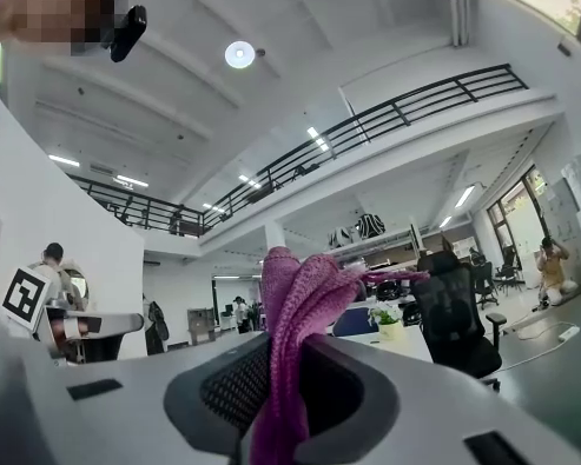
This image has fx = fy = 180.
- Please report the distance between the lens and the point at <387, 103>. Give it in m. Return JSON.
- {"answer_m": 2.35}
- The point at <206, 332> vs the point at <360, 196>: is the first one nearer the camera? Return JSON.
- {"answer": false}
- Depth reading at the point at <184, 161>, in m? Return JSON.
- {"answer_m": 5.70}
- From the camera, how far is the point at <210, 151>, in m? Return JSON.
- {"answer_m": 5.23}
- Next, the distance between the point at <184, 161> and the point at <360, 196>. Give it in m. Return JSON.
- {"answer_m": 6.02}
